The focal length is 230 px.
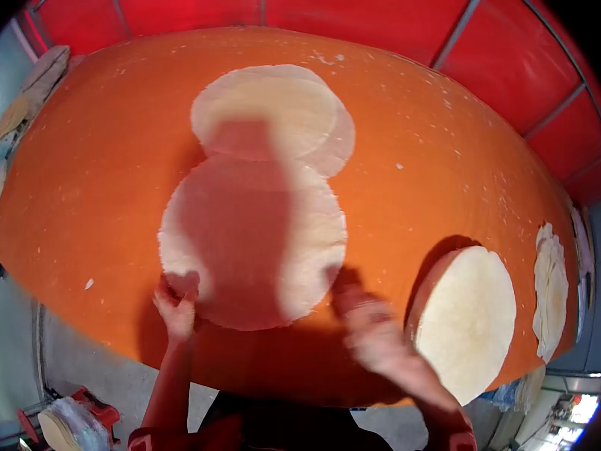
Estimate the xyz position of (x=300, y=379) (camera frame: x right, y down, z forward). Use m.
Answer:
(0.006, 0.311, 0.393)

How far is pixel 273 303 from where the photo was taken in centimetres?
39.9

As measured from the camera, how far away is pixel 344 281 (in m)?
0.431

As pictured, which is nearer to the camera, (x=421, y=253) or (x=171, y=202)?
(x=171, y=202)

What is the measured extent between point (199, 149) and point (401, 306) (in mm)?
560

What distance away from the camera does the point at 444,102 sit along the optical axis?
0.705 metres

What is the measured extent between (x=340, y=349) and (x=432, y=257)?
0.966 feet

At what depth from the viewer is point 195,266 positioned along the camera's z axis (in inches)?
15.70

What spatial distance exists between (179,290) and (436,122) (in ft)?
2.872

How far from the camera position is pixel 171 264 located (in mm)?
394

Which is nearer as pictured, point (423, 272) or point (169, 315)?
point (169, 315)

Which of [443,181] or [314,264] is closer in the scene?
[314,264]

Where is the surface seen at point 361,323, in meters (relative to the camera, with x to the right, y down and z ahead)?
(0.081, 0.125, 0.271)

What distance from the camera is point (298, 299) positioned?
1.332 feet

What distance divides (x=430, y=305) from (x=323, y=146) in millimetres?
413

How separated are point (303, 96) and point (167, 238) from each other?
0.483 m

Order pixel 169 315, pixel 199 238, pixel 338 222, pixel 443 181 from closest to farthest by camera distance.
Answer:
pixel 169 315, pixel 199 238, pixel 338 222, pixel 443 181

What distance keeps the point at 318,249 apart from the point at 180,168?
13.66 inches

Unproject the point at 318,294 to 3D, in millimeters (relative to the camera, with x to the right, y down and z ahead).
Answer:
(34, 127, 415)

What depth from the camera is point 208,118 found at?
1.630 feet

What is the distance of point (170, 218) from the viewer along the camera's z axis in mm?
416

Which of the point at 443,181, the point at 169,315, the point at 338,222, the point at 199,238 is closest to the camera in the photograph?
the point at 169,315

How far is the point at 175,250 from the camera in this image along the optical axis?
40.2cm
